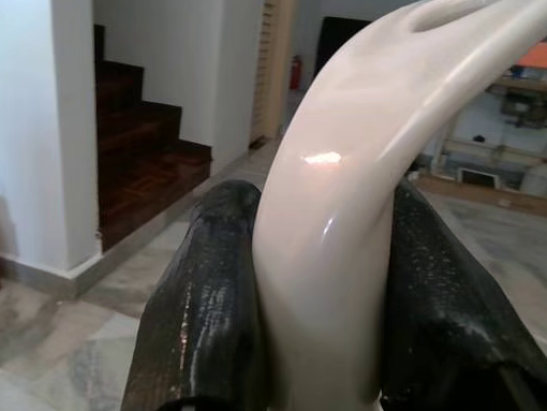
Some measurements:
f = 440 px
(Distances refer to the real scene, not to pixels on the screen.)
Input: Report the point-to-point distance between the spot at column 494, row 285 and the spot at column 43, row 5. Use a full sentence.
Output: In the real scene, the spot at column 494, row 285 and the spot at column 43, row 5 are separated by 1126 millimetres, point to point.
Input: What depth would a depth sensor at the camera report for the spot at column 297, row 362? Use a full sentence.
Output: The spot at column 297, row 362 appears at a camera distance of 63 millimetres.
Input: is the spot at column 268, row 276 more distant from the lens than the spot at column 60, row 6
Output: nope
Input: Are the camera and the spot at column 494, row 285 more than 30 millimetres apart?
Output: yep
